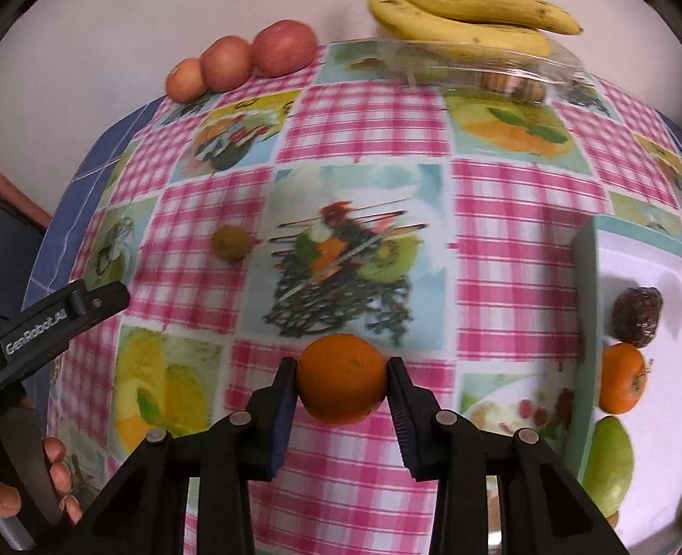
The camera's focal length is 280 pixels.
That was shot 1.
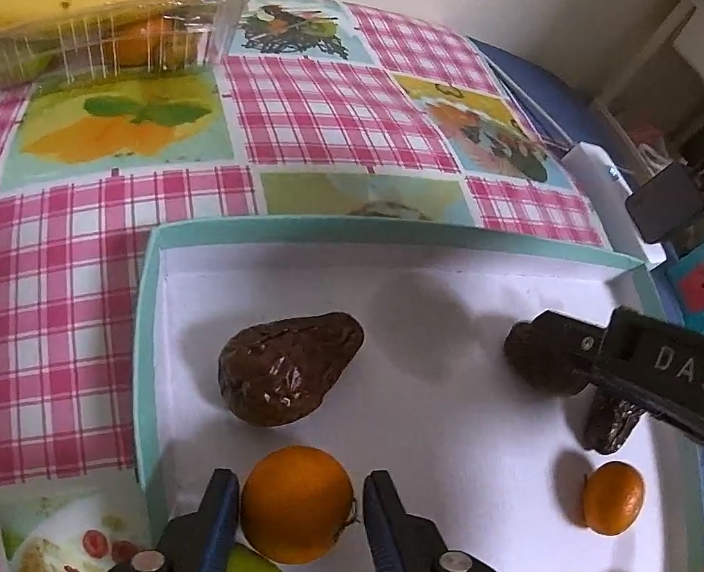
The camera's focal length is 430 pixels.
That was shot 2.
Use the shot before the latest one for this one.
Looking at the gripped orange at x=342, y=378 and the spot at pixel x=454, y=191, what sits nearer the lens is the gripped orange at x=342, y=378.
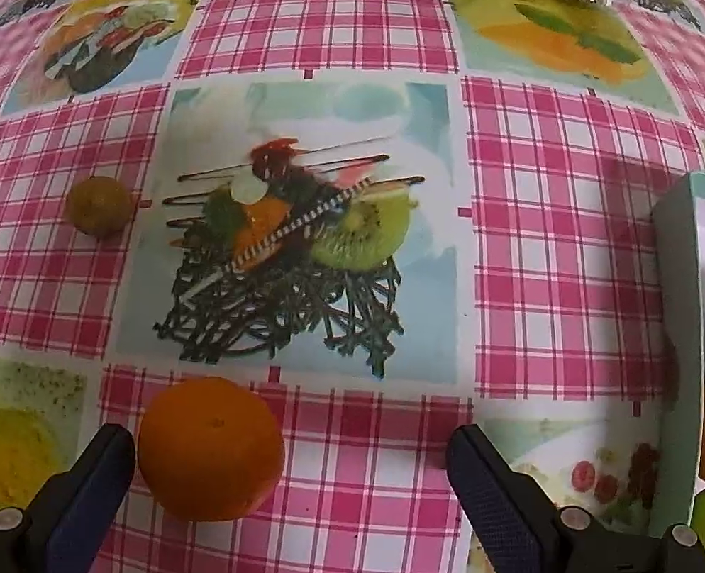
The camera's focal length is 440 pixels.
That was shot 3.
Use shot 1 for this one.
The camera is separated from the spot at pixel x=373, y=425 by 12 cm.
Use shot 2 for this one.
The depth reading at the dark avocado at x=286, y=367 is 12 cm.
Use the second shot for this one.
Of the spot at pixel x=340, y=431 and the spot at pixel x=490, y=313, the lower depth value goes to the spot at pixel x=340, y=431.
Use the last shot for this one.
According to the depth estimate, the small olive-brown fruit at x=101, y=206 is 14 cm from the camera.
